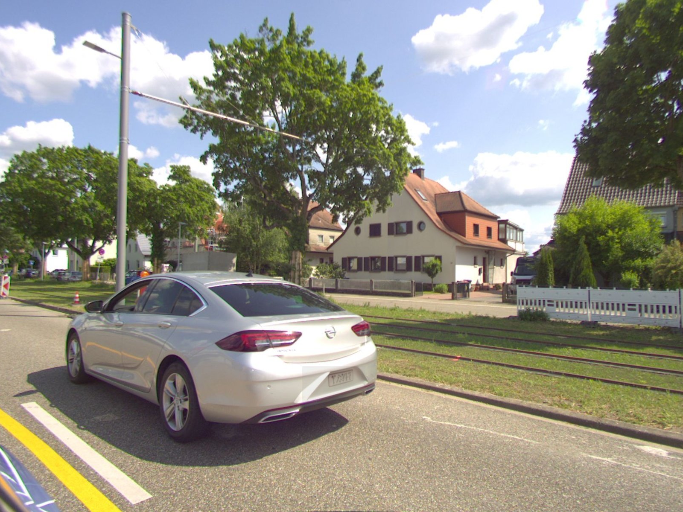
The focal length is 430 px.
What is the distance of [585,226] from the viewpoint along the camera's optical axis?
24.5 metres

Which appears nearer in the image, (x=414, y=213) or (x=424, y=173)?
(x=414, y=213)

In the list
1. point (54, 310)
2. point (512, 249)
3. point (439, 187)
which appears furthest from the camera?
point (439, 187)

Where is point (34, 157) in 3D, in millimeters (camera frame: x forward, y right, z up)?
(41144, -29282, 9189)

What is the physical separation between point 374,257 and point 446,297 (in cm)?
986

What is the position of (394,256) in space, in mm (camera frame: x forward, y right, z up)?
(34820, 4354, -36)

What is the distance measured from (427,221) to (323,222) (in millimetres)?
17444

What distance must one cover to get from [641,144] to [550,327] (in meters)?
5.44

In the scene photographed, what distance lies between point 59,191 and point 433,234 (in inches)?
1428

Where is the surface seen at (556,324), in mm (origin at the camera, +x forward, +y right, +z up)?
(12584, 6421, -1981)

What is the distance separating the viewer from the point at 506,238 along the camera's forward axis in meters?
38.2

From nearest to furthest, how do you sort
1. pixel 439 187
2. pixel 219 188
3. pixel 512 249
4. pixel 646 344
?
pixel 646 344 < pixel 219 188 < pixel 512 249 < pixel 439 187

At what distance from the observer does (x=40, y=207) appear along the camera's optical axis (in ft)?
138

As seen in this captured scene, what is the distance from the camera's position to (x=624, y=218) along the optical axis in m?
23.7

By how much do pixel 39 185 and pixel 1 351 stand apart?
39471mm

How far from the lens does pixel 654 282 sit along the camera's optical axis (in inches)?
742

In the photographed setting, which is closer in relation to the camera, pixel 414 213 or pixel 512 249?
pixel 414 213

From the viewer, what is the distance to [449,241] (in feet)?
103

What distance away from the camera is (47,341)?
29.9 feet

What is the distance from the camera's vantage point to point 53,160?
4317cm

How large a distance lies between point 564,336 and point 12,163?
48.9 meters

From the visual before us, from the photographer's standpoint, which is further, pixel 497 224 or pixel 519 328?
pixel 497 224

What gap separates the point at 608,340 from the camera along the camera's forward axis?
9877 millimetres
